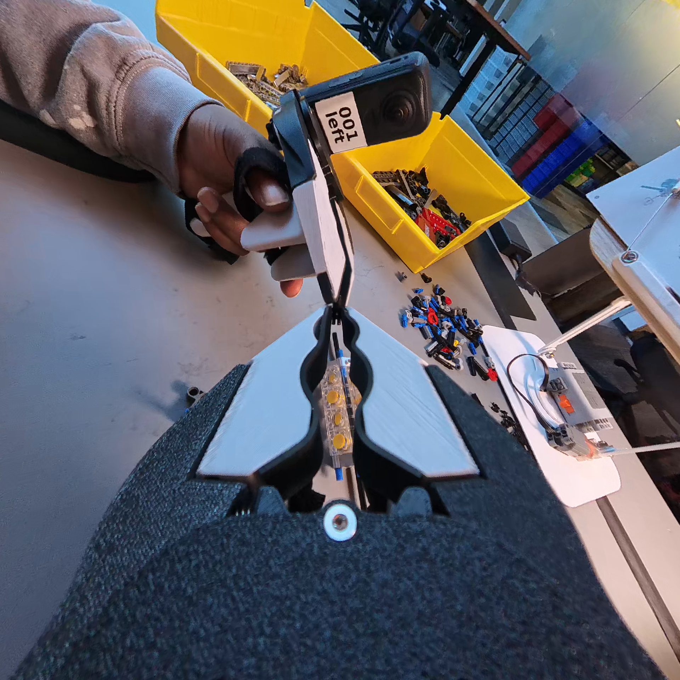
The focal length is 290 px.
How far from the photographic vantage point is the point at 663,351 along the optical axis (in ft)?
4.98

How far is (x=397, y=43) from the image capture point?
8.491 feet

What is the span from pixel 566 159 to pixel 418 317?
5.17 meters

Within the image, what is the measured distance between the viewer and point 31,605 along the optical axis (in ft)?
0.40

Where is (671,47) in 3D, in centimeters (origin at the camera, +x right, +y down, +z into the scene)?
(338.7, -298.2, 291.3)

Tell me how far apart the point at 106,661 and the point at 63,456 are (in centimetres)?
15.7

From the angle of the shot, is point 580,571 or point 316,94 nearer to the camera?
point 580,571

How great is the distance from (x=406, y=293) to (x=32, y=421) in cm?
33.9

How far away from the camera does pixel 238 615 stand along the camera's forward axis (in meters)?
0.04

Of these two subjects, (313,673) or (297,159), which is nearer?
(313,673)

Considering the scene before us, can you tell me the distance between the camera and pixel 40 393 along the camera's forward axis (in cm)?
15.5

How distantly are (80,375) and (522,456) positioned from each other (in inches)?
8.63

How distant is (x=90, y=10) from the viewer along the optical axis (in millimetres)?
191

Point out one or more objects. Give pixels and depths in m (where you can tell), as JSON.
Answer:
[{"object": "table", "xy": [92, 313], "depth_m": 0.186}, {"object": "clear yellow-studded assembly", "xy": [336, 408]}]

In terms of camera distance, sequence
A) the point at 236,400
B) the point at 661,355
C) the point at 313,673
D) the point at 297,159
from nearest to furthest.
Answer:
the point at 313,673 → the point at 236,400 → the point at 297,159 → the point at 661,355

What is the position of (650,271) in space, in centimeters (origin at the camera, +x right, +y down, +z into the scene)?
(28.8, -6.3, 26.4)

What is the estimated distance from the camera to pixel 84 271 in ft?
0.64

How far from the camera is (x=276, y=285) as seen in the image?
27.0 centimetres
